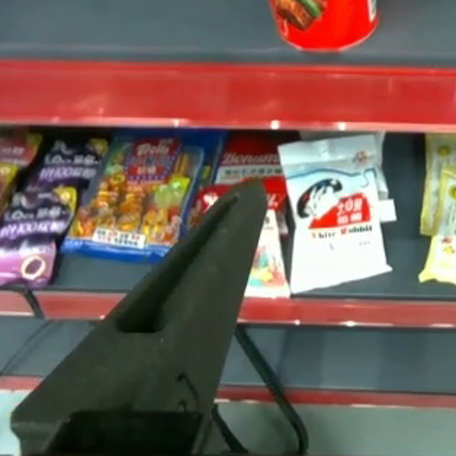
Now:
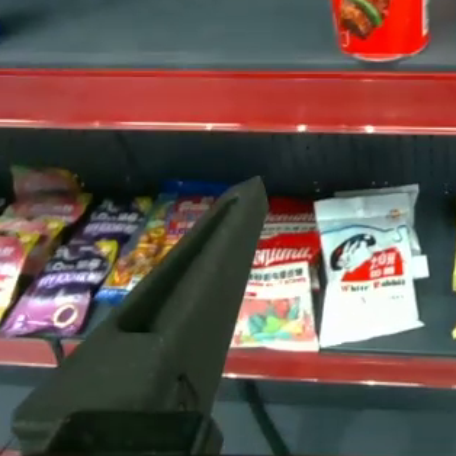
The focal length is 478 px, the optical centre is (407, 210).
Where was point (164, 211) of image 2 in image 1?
[122, 155]
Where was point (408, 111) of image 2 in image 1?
[358, 107]
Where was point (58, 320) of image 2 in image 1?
[27, 272]
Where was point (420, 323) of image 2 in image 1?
[388, 267]
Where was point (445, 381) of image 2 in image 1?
[413, 320]
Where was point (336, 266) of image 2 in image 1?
[303, 213]
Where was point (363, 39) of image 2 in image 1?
[303, 30]
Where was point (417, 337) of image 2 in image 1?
[385, 281]
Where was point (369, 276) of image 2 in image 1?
[336, 223]
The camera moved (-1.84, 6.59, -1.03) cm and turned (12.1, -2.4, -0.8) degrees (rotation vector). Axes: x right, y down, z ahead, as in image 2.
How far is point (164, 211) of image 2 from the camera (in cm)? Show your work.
Same point in image 1: (122, 155)
Lens distortion: small
Corrected for the turn = (122, 155) rotated by (-12.1, 2.4, 0.8) degrees = (149, 253)
Shift in y = 253 - 211 = 42 px
Pixels from centre = 253 - 210 = 43 px
Depth = (focal length * move down - pixels from centre * move ahead) / shift = (478 * 6.59 - 43 * (-1.03)) / 42 = (3150.02 - (-44.29)) / 42 = 3194.31 / 42 = 76.1 cm
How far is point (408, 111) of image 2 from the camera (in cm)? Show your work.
Same point in image 1: (358, 107)
Lens distortion: small
Corrected for the turn = (358, 107) rotated by (-12.1, 2.4, 0.8) degrees = (380, 209)
Shift in y = 209 - 111 = 98 px
Pixels from centre = 209 - 210 = -1 px
Depth = (focal length * move down - pixels from centre * move ahead) / shift = (478 * 6.59 - (-1) * (-1.03)) / 98 = (3150.02 - 1.03) / 98 = 3148.99 / 98 = 32.1 cm
